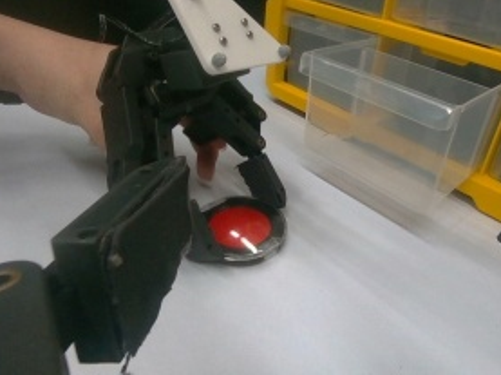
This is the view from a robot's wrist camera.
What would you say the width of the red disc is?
37 millimeters
